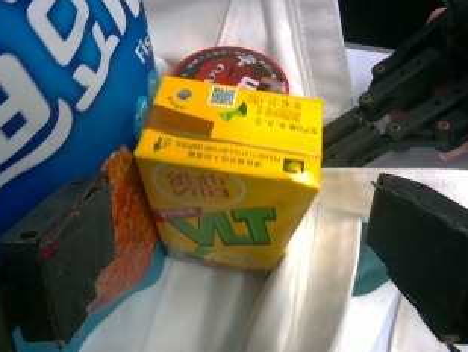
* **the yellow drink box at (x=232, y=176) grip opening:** 0.063 meters
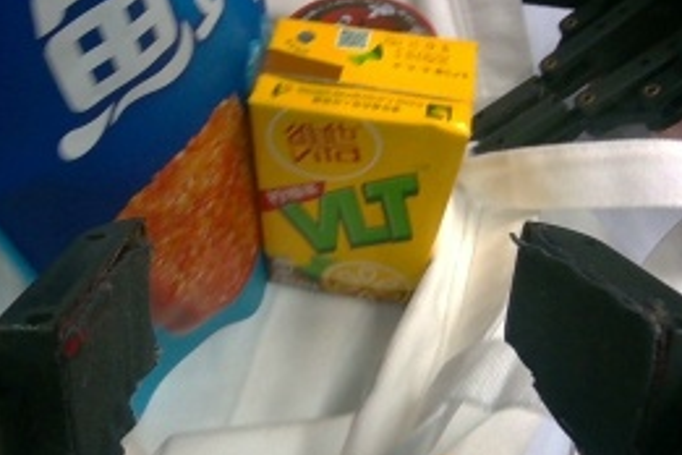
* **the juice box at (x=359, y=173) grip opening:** 0.062 meters
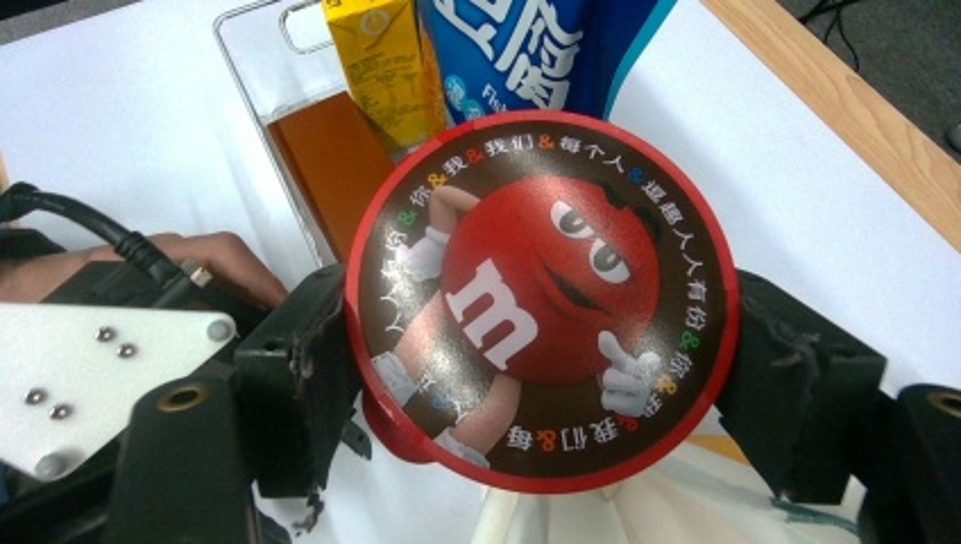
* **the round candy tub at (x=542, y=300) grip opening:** 0.066 meters
